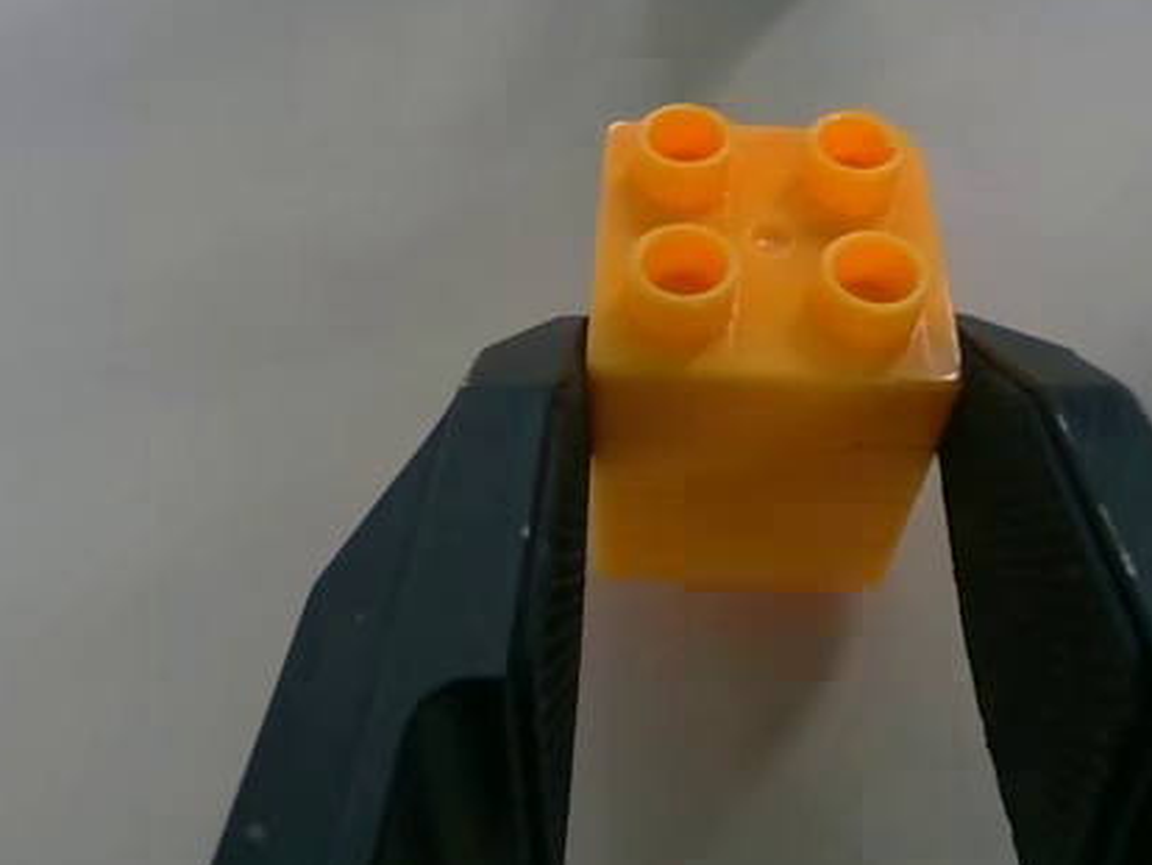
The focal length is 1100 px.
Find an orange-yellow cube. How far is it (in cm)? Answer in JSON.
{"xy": [774, 362], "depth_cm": 9.0}
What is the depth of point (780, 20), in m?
0.174
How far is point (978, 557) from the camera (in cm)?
8.9
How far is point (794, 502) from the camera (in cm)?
10.3
